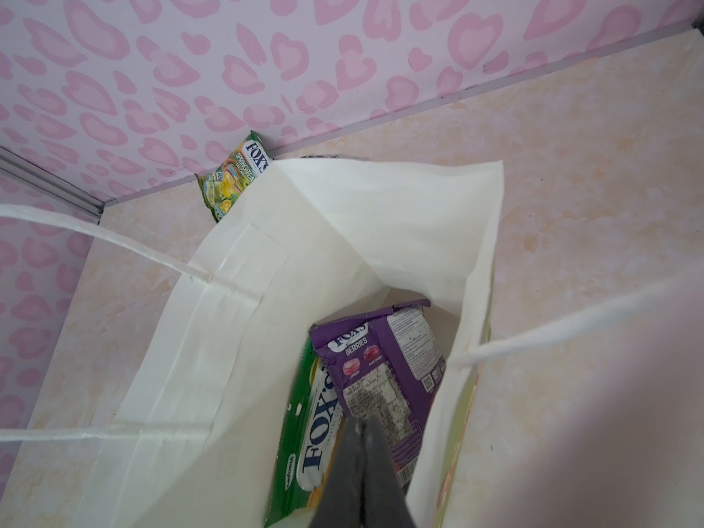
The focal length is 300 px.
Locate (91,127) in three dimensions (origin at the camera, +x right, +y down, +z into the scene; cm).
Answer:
(-48.6, -23.8, 56.4)

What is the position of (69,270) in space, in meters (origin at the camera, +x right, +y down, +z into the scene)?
(-0.663, 0.015, 0.710)

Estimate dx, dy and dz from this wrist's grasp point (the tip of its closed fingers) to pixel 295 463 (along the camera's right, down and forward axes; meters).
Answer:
(-0.046, 0.097, 0.140)

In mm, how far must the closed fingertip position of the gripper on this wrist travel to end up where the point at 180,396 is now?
123

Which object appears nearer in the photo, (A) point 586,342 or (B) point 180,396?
(B) point 180,396

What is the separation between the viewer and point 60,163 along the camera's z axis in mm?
645

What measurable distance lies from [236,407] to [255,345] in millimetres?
38

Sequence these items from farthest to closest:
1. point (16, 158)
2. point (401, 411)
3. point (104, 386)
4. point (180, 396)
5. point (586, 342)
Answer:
point (16, 158), point (104, 386), point (586, 342), point (401, 411), point (180, 396)

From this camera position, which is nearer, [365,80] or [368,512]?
[368,512]

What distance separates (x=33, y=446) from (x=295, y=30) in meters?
0.775

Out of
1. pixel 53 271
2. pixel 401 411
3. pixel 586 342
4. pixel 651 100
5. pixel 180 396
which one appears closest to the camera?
pixel 180 396

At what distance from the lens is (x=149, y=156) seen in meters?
0.627

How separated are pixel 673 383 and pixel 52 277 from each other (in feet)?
3.472

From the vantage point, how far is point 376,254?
0.828ft

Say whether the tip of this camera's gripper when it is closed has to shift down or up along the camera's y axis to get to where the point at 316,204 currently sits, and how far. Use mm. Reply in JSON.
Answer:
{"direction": "up", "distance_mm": 88}

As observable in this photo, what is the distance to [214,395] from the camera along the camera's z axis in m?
0.183

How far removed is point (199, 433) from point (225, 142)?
544 millimetres

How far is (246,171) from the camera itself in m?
0.527

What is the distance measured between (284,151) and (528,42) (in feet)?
1.389

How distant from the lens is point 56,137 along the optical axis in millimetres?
585

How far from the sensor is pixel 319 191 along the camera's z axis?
187 mm

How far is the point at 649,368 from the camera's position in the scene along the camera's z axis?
0.881ft

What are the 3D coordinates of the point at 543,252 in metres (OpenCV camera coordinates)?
(0.223, -0.013, 0.336)

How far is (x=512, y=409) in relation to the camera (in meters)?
0.296

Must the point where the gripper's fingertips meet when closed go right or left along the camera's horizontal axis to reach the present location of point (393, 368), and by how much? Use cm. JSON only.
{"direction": "right", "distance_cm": 3.6}

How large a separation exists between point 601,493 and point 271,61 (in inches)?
24.37

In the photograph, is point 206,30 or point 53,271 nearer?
point 206,30
